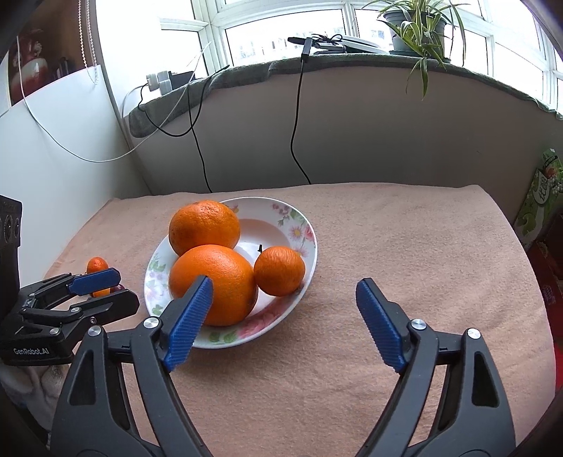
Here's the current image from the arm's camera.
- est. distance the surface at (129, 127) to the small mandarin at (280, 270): 23.2 inches
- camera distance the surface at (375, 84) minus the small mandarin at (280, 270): 6.3 inches
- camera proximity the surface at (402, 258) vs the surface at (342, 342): the surface at (342, 342)
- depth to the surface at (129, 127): 17.4 inches
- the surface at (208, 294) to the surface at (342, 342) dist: 4.2 inches
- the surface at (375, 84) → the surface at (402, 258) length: 12.2 inches
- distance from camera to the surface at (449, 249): 7.1 inches
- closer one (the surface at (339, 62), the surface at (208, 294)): the surface at (208, 294)
